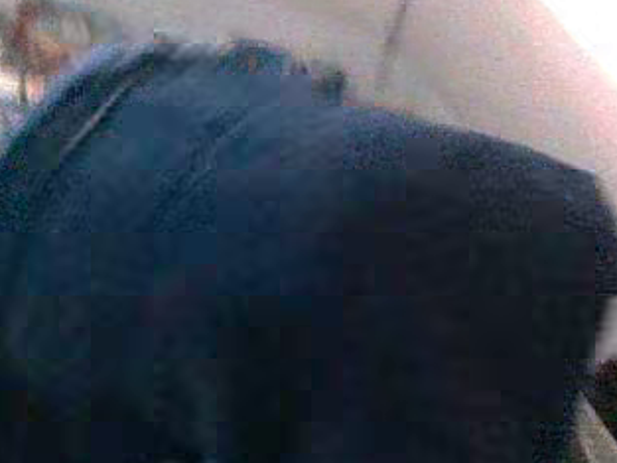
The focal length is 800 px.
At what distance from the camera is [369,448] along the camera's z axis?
0.056 meters

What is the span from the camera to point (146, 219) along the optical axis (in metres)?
0.073

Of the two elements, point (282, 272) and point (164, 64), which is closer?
point (282, 272)

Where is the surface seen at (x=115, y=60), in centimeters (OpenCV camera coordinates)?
(-2.4, -2.1, 9.9)

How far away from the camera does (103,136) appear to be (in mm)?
84

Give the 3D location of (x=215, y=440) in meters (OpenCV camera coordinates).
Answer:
(-0.007, 0.016, 0.061)

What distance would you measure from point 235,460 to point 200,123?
1.32 inches

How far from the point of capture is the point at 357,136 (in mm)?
63

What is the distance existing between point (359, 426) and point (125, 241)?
29 millimetres

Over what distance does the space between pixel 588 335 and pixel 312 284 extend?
21 millimetres

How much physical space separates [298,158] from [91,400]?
3.0 centimetres

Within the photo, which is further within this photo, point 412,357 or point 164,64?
point 164,64

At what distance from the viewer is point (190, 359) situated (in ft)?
0.210

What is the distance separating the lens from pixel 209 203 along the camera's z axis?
0.068 m

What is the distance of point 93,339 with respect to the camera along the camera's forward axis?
0.073 meters

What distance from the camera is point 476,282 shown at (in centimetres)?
5.8

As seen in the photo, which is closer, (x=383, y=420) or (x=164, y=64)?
(x=383, y=420)

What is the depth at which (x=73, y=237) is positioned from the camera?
0.077 m

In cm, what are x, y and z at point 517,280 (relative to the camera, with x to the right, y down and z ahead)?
(1.6, 0.4, 5.8)
